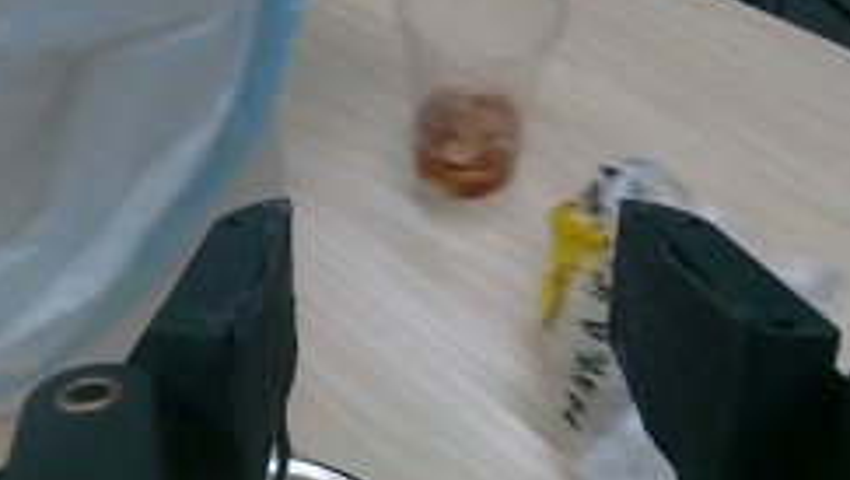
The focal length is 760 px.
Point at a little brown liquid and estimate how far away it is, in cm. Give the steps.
Position in the image: (466, 127)
Opposite edges: (418, 145), (515, 145)
Apparent size = 515 − 418 = 97 px
Physical size ≈ 4.5 cm
Distance from the camera = focal length × physical size / apparent size = 760 × 4.5 / 97 = 35.3 cm
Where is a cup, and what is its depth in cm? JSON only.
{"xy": [484, 12], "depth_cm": 33.9}
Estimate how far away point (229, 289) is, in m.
0.076
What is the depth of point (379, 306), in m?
0.329
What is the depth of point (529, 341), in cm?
31.8
